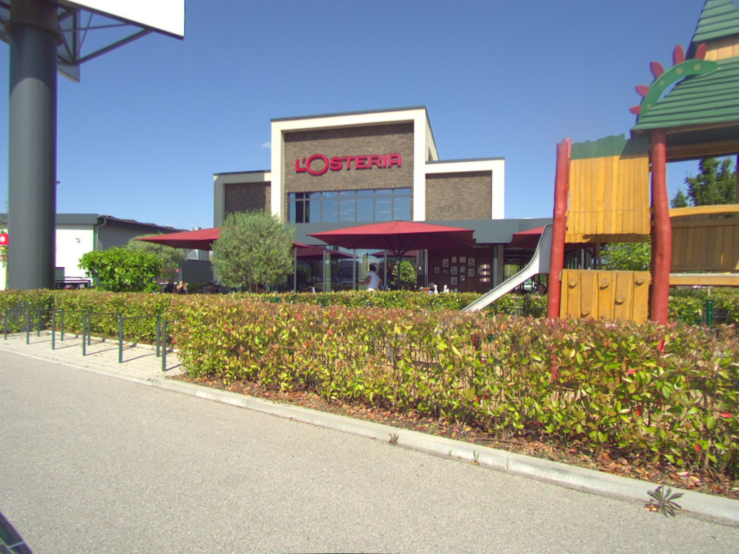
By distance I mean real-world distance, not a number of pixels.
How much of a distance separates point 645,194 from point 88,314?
1233cm

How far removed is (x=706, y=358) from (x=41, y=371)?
8.78 meters

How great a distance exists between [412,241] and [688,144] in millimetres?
9566

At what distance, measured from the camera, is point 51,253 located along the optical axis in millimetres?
13565

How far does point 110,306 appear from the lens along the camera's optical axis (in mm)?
10630

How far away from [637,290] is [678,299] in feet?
1.49

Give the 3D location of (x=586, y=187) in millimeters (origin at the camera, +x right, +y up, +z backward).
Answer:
(3443, 1391, -7538)

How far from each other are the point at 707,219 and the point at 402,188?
54.2ft

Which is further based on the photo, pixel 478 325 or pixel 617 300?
pixel 617 300

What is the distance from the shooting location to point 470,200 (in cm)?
2195

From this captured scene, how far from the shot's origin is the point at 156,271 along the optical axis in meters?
13.5

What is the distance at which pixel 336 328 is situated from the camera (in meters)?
5.04

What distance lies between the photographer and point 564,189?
7.23m

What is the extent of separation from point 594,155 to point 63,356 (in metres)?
9.72

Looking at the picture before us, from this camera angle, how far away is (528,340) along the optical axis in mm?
4192

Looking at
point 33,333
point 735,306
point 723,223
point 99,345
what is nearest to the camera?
point 723,223

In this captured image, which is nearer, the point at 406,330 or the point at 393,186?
the point at 406,330

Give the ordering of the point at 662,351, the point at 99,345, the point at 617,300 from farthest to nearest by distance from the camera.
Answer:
the point at 99,345 → the point at 617,300 → the point at 662,351

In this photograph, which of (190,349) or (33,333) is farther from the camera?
(33,333)

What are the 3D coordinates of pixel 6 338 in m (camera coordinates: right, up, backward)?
(-9.50, -1.55, -11.54)

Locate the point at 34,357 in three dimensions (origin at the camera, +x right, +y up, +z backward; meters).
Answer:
(-6.54, -1.52, -8.65)

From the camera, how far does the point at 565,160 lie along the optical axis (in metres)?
7.68

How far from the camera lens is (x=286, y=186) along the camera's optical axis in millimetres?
23944
